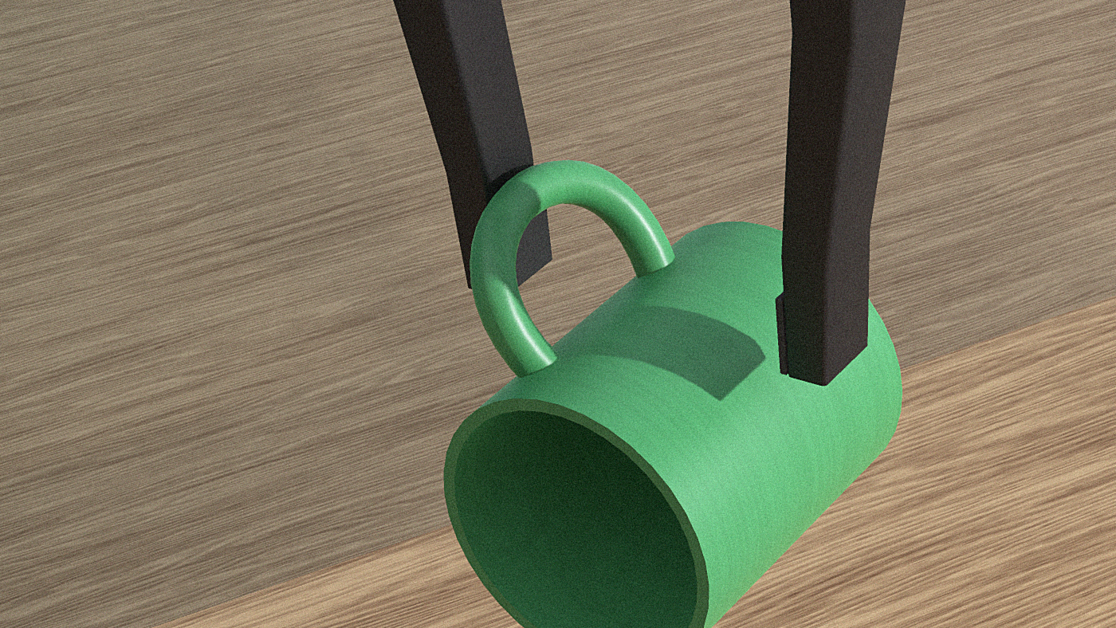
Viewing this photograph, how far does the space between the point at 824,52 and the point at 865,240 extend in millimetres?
55

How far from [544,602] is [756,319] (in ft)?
0.265

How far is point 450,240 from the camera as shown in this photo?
2.740 metres

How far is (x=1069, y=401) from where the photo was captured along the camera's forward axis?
113.9cm

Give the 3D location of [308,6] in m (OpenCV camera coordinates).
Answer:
(-0.302, -0.372, 3.349)

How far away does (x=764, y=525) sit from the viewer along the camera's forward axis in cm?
59.6

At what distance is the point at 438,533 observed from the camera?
1.075 meters

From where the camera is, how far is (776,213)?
2753mm

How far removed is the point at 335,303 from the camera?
2630 mm

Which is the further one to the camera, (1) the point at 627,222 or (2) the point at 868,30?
(1) the point at 627,222

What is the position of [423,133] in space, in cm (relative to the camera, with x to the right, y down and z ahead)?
(-14.5, -19.4, 298.3)

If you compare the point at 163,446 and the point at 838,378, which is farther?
the point at 163,446

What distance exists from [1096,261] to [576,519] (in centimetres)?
203.9

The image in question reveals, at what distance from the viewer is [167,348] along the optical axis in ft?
8.420

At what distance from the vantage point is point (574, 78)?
10.163ft

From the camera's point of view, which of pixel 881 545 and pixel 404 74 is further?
pixel 404 74

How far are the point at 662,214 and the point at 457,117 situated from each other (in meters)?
2.165
